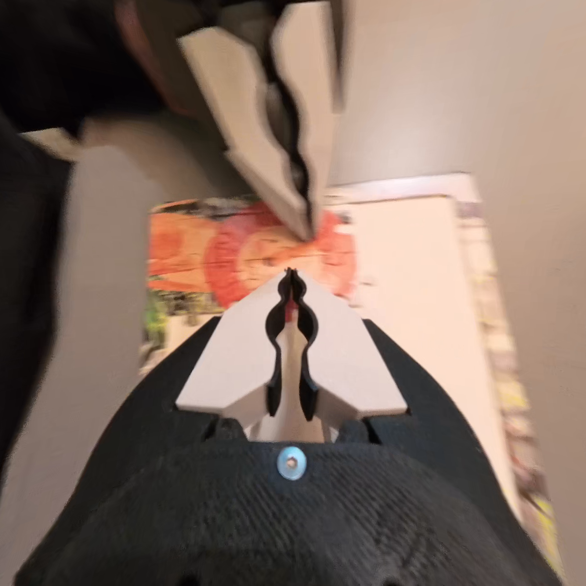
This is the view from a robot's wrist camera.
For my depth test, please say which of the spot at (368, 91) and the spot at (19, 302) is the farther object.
The spot at (368, 91)

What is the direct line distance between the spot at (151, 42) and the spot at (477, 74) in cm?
Approx. 21 centimetres

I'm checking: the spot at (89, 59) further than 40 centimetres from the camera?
No

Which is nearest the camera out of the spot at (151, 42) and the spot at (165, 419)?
The spot at (165, 419)

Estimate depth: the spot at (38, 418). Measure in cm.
Approx. 16 centimetres

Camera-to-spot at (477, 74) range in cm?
Approx. 17 centimetres

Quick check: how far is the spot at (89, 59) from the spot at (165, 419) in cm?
Approx. 25 centimetres

